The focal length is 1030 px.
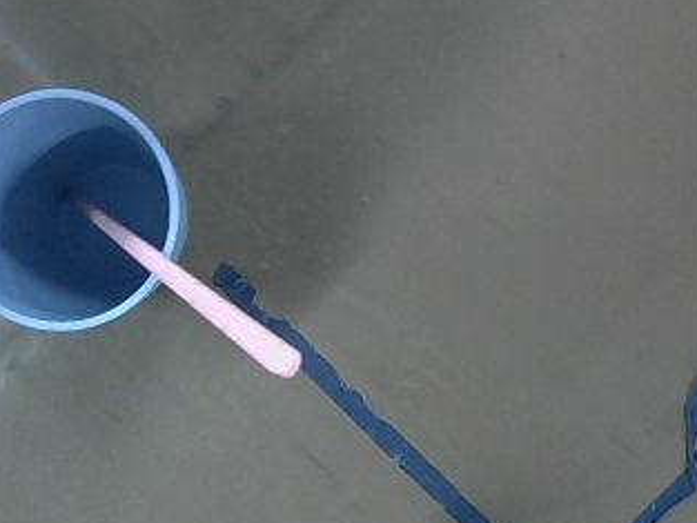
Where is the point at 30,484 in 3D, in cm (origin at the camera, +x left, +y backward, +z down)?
(13.8, -43.8, 9.7)

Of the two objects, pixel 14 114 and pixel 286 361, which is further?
pixel 14 114

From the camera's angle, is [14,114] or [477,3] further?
[477,3]

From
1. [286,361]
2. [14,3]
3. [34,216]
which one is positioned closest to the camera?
[286,361]

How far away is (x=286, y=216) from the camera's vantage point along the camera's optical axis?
44.0 cm

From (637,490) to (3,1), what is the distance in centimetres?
34.3

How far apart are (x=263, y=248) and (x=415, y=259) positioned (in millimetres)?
65

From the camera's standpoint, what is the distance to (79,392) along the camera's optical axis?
43.8 cm

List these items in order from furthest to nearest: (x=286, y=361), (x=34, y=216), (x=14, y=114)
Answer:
(x=34, y=216) > (x=14, y=114) > (x=286, y=361)

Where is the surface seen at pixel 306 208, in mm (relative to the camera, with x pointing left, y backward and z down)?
(18, -440, -23)

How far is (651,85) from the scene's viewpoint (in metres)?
0.44

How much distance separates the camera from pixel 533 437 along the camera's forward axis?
444mm

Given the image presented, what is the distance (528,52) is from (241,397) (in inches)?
7.51

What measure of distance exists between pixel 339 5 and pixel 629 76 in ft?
0.41

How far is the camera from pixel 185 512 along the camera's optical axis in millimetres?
440

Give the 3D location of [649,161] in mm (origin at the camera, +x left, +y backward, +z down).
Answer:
(-127, -444, -42)

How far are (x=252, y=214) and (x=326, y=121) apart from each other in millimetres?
51

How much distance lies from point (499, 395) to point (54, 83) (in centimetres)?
23.3

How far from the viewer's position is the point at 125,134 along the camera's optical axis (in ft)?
1.27

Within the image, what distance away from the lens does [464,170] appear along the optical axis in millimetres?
442

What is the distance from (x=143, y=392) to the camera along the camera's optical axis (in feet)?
1.44

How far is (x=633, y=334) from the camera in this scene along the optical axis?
17.50 inches

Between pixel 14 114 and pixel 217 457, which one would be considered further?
pixel 217 457
